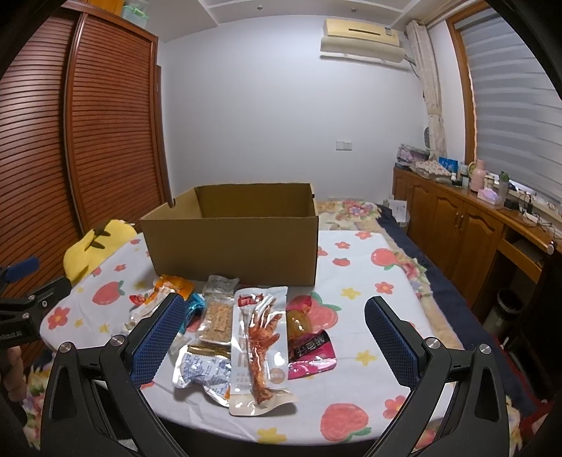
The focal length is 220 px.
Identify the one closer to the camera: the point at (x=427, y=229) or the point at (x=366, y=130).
The point at (x=427, y=229) is closer.
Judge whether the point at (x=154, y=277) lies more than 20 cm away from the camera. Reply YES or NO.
YES
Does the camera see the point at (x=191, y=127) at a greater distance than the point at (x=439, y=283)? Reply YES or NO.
YES
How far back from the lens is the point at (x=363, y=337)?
About 23.9 cm from the camera.
